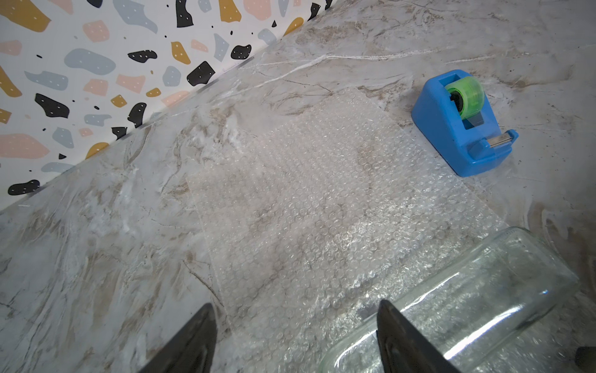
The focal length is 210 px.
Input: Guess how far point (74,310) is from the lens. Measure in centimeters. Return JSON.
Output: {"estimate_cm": 27.4}
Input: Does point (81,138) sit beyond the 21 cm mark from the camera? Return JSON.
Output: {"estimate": true}
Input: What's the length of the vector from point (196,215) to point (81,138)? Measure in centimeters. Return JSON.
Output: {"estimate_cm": 29.1}
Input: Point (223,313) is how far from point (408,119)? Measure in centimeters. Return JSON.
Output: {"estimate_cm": 34.3}
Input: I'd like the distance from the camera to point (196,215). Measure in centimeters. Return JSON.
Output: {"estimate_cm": 30.2}
